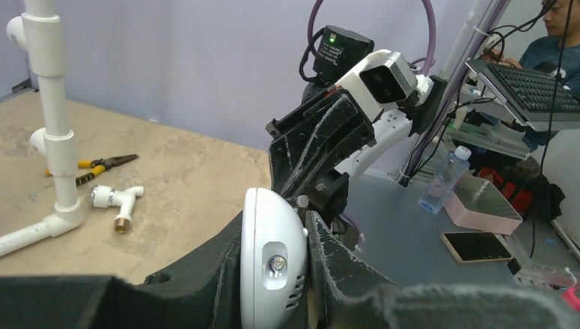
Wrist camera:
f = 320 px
Q: the spot at pixel x=178, y=303 further from lens than the keyboard at pixel x=536, y=94
a. Yes
b. No
A: b. No
